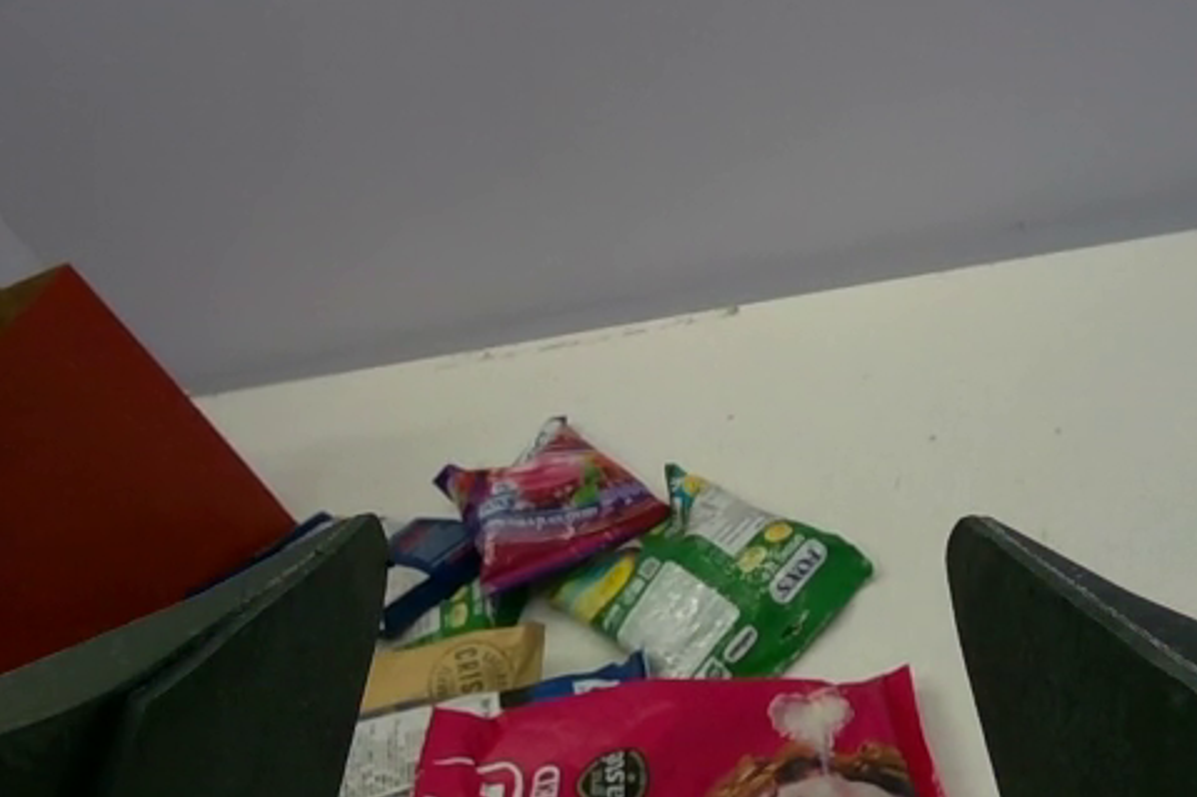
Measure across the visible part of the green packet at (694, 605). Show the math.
True size ≈ 10.8 cm
Edge pixels: (652, 668), (759, 511)
Apparent size = √((759 − 652)² + (668 − 511)²) = 190 px
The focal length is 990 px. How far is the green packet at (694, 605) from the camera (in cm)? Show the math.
Distance = focal length × true size / apparent size = 990 × 10.8 / 190 = 56.3 cm
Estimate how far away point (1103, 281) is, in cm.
69.4
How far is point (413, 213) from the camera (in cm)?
85.6
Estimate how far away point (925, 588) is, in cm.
54.8
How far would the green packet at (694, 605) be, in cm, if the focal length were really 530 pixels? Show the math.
Distance = focal length × true size / apparent size = 530 × 10.8 / 190 = 30.1 cm
